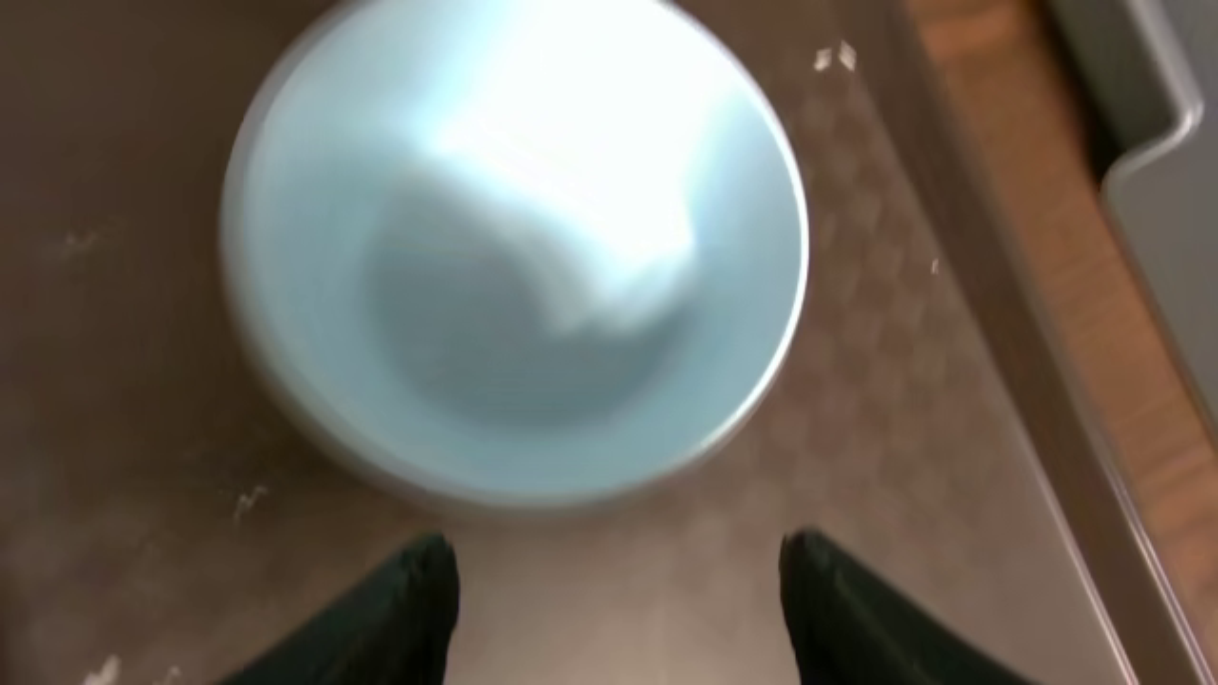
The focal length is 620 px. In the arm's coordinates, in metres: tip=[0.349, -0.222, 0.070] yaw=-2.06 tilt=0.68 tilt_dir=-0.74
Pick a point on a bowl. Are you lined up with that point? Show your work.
Bowl: pixel (514, 231)
Where the gripper would land if lowered vertically: (553, 522)
Offset right in the image ≈ -0.014 m
Offset up in the image ≈ 0.079 m
Image right, in the arm's axes = (cos(yaw), sin(yaw)) = (cos(-2.06), sin(-2.06)) = (-0.470, -0.883)
Image up, in the arm's axes = (-sin(yaw), cos(yaw)) = (0.883, -0.470)
Move = offset right × image right + offset up × image up = -0.014 × (-0.470, -0.883) + 0.079 × (0.883, -0.470) = (0.076, -0.025) m
New position = tip + move = (0.349, -0.222) + (0.076, -0.025) = (0.425, -0.247) m
Length of the move = √(0.076² + (-0.025)²) = 0.080 m
Lined up (within 0.02 m)? 0.080 ≥ 0.02, so no
